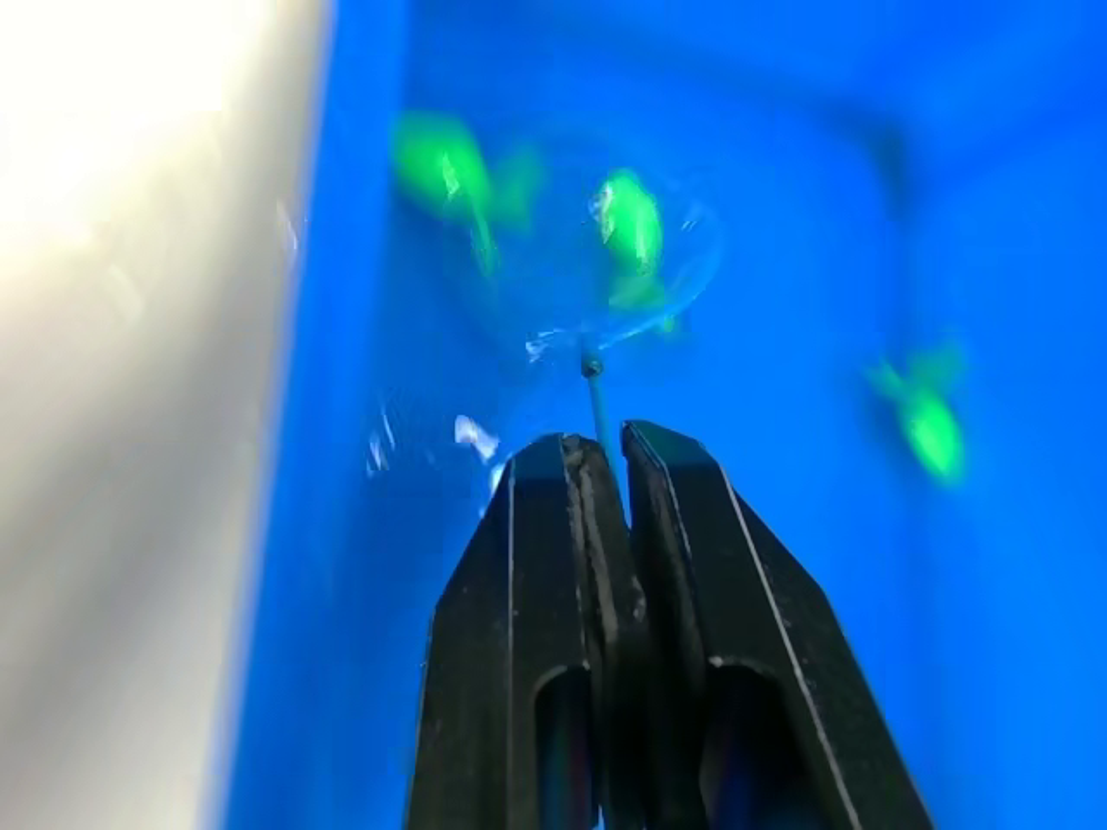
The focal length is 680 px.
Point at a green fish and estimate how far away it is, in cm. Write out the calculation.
Position in the image: (927, 422)
Opposite edges: (912, 362), (922, 464)
Apparent size = sqrt((922 - 912)**2 + (464 - 362)**2) = 102 px
Physical size ~ 2.8 cm
Distance from the camera = focal length * physical size / apparent size = 680 * 2.8 / 102 = 18.7 cm
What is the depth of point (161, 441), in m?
0.137
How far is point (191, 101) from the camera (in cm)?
14.9
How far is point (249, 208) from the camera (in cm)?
14.9
